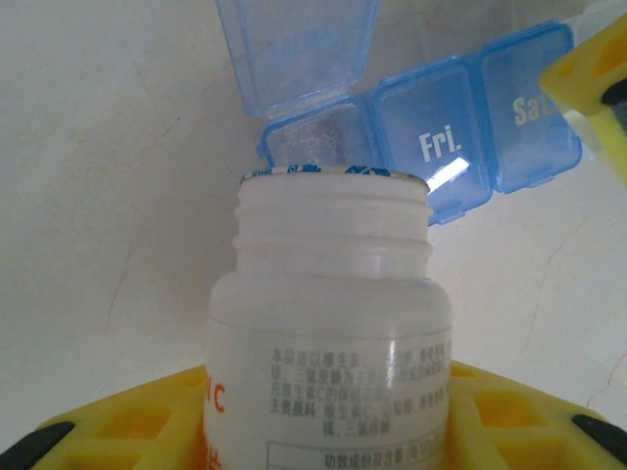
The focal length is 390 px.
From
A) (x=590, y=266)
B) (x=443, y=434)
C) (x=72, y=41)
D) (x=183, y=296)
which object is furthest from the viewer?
(x=590, y=266)

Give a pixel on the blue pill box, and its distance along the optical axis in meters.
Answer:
[459, 137], 0.097 meters

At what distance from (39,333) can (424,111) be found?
0.125 m

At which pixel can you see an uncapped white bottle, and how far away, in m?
(334, 323), 0.052 m

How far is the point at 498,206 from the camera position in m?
0.129

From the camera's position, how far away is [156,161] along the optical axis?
105mm

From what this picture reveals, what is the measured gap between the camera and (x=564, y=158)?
0.344 feet

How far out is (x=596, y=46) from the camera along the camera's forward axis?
78 millimetres

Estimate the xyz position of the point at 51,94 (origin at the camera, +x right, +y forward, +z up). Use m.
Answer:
(-0.066, 0.096, 0.035)

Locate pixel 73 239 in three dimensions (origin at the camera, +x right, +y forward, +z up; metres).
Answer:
(-0.067, 0.107, -0.001)

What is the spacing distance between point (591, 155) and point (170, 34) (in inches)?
5.42

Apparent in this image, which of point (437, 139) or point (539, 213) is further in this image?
point (539, 213)

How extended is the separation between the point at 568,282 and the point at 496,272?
0.033 m

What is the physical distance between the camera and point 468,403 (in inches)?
2.58

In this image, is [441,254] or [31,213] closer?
[31,213]

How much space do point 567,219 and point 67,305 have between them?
167 millimetres

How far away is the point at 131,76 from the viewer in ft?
0.323

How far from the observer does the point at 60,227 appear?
0.346 ft

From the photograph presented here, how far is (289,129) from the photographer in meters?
0.095
